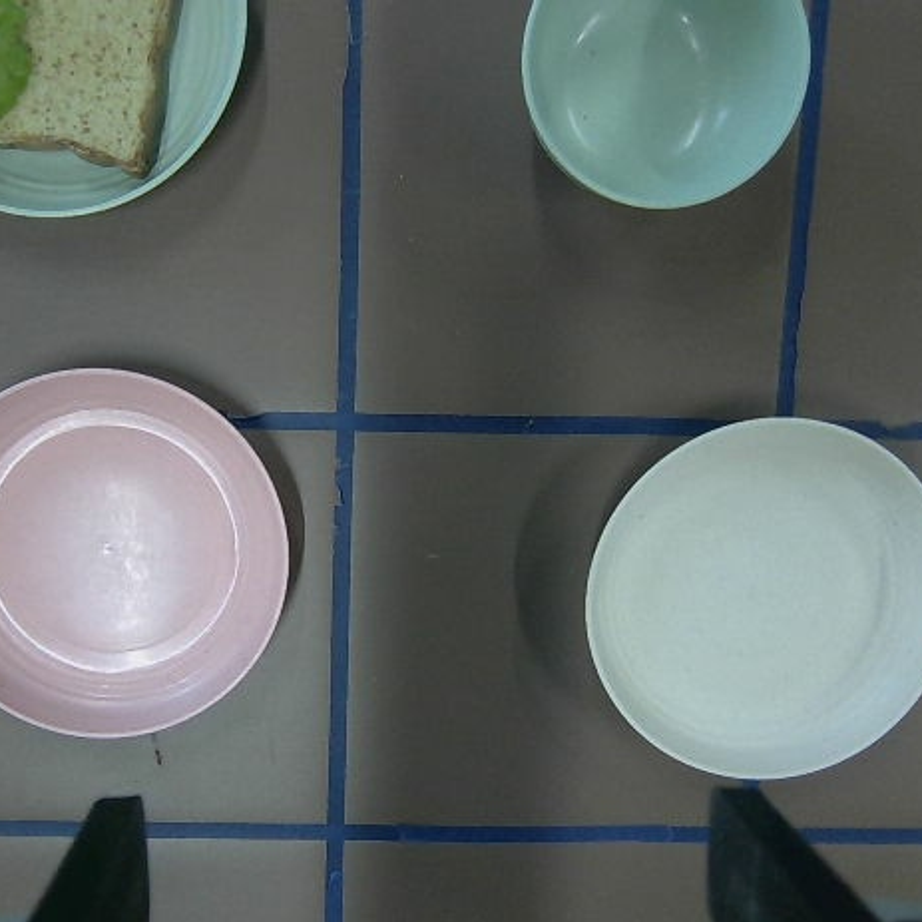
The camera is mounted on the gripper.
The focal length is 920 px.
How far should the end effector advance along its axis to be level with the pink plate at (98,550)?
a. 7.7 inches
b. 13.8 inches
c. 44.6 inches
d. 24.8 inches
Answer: b
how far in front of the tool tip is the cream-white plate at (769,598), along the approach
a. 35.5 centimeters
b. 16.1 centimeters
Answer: a
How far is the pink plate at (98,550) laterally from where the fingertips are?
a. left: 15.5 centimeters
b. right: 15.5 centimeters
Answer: a
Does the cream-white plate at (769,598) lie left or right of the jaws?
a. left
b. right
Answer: b
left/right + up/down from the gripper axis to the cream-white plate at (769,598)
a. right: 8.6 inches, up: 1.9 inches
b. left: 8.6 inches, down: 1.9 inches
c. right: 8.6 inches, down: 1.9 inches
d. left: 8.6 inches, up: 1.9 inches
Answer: c
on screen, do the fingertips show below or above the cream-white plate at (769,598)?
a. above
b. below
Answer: b
